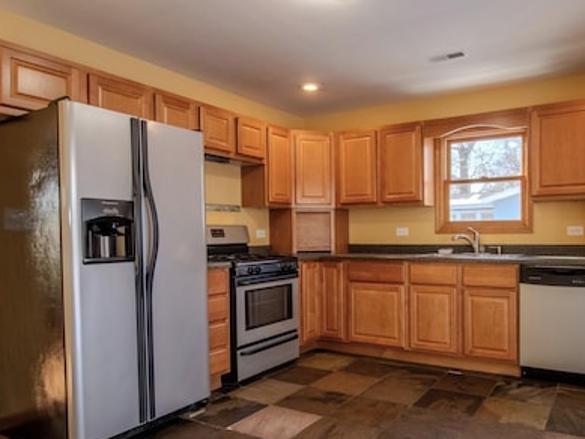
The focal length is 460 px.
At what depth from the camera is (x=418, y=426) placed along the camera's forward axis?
2.50m

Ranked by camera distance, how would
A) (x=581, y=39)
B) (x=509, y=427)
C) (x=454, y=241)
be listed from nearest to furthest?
(x=509, y=427) → (x=581, y=39) → (x=454, y=241)

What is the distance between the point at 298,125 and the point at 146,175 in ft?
9.35

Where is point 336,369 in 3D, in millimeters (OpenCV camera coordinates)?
(378, 1257, 3731)

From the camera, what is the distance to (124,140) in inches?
101

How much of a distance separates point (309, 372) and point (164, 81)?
102 inches

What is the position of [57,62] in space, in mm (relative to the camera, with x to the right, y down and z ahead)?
(-1314, -889, 2863)

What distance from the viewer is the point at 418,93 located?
4280mm

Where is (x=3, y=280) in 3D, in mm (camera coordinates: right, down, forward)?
(-1570, 346, 2729)

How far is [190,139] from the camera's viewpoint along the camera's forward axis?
2907mm

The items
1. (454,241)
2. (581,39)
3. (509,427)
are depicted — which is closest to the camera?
(509,427)

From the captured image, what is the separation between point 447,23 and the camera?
283cm

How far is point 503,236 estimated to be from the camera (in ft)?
12.8

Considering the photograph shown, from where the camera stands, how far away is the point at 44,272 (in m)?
2.46

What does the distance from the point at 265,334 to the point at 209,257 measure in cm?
76

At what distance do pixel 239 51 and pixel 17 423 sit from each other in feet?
8.80

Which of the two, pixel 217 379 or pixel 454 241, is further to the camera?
pixel 454 241

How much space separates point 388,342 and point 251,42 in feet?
8.62

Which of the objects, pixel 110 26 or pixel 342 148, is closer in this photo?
pixel 110 26

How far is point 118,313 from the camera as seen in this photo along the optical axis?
2473 millimetres

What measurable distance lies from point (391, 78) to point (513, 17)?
1285mm

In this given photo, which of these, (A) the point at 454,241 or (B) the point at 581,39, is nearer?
(B) the point at 581,39

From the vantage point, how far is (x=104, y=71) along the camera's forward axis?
10.8 feet
